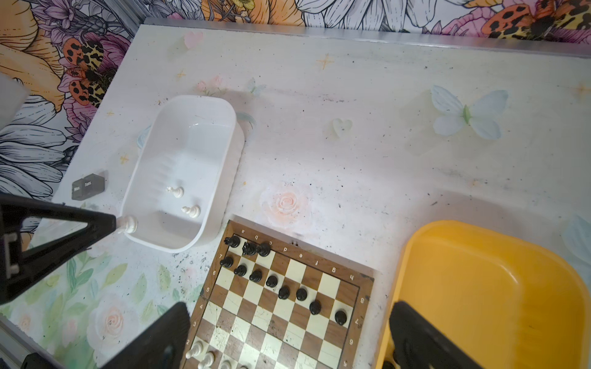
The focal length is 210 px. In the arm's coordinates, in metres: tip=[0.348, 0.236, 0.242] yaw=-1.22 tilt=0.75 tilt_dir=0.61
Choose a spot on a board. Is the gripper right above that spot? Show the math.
Board: pixel (259, 331)
Spot straight below the gripper: (322, 271)
Offset right in the image ≈ -0.094 m
Offset up in the image ≈ -0.076 m
Image right, in the arm's axes = (cos(yaw), sin(yaw)) = (cos(-1.22), sin(-1.22)) = (0.344, -0.939)
Image up, in the arm's axes = (-sin(yaw), cos(yaw)) = (0.939, 0.344)
Move = offset right * image right + offset up * image up = -0.094 * (0.344, -0.939) + (-0.076) * (0.939, 0.344) = (-0.104, 0.062) m
New position = tip + move = (0.348, 0.236) + (-0.104, 0.062) = (0.244, 0.298) m
Length of the move = sqrt((-0.104)^2 + 0.062^2) = 0.121 m
Lined up (within 0.02 m)? 0.121 >= 0.02, so no
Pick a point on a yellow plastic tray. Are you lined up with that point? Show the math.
Yellow plastic tray: pixel (495, 291)
Spot straight below the gripper: (322, 271)
Offset right in the image ≈ 0.215 m
Offset up in the image ≈ -0.020 m
Image right, in the arm's axes = (cos(yaw), sin(yaw)) = (cos(-1.22), sin(-1.22)) = (0.344, -0.939)
Image up, in the arm's axes = (-sin(yaw), cos(yaw)) = (0.939, 0.344)
Move = offset right * image right + offset up * image up = 0.215 * (0.344, -0.939) + (-0.020) * (0.939, 0.344) = (0.055, -0.209) m
New position = tip + move = (0.348, 0.236) + (0.055, -0.209) = (0.403, 0.027) m
Length of the move = sqrt(0.055^2 + (-0.209)^2) = 0.216 m
Lined up (within 0.02 m)? 0.216 >= 0.02, so no
